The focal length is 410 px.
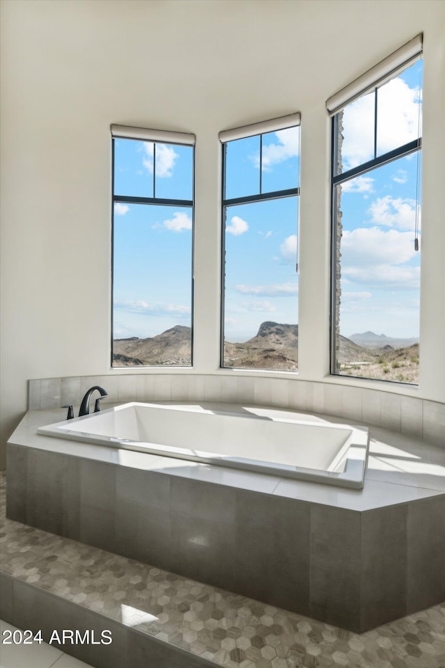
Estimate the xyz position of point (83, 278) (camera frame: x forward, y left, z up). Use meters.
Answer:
(3.37, 1.13, 0.45)

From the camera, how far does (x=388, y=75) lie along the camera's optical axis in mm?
2674

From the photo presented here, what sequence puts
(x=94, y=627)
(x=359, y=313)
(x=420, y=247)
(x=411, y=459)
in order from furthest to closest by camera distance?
1. (x=359, y=313)
2. (x=420, y=247)
3. (x=411, y=459)
4. (x=94, y=627)

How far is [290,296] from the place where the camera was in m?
3.40

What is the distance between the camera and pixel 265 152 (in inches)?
138

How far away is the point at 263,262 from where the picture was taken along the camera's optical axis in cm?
351

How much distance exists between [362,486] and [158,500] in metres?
0.83

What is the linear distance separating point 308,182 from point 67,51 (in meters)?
1.98

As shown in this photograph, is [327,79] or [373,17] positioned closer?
[373,17]

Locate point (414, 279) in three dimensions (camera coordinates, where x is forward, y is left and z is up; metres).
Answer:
(2.54, -1.18, 0.33)

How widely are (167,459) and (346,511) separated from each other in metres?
0.85

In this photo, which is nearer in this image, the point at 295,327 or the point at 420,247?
the point at 420,247

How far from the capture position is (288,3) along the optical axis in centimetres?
259

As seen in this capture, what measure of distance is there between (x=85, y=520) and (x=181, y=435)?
1.08 metres

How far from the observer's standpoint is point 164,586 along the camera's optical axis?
161 centimetres

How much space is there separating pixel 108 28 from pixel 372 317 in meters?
2.66

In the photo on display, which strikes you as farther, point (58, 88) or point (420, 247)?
point (58, 88)

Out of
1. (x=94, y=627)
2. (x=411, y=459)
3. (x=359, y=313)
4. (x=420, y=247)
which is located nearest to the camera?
(x=94, y=627)

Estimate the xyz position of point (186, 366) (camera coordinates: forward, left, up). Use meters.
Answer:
(3.64, 0.31, -0.28)

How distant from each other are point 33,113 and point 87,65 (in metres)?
0.54

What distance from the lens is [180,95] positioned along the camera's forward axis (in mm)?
3408

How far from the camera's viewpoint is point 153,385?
11.5 feet

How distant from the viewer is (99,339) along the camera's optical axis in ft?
11.2
